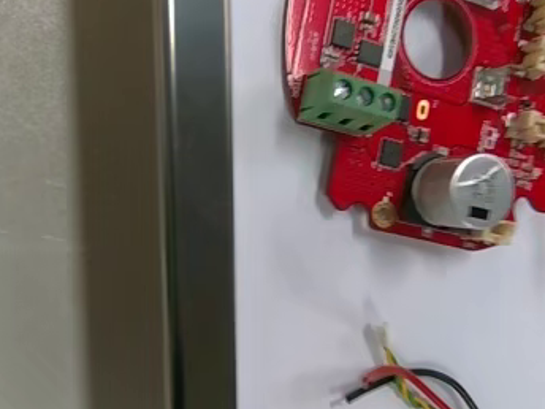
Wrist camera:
Lengthwise, the green connector comes in at around 0.8 in.
